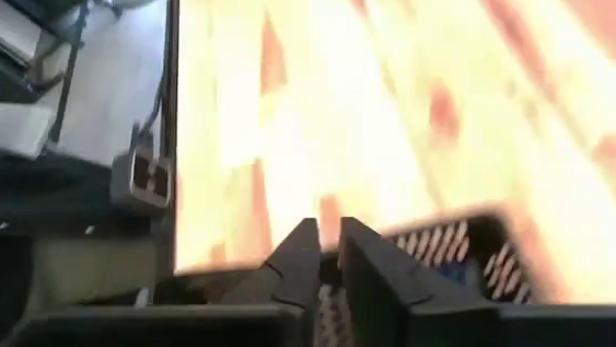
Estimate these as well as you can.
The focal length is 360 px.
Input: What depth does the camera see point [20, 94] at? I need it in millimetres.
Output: Roughly 2199 mm.
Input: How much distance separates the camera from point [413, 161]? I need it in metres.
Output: Maybe 0.263 m.
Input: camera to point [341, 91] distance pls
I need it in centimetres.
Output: It's 31.4 cm away.
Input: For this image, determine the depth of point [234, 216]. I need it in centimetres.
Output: Roughly 30.3 cm.
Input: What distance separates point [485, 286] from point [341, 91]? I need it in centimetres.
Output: 19.3 cm or so.
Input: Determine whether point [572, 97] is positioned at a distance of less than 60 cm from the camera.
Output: Yes
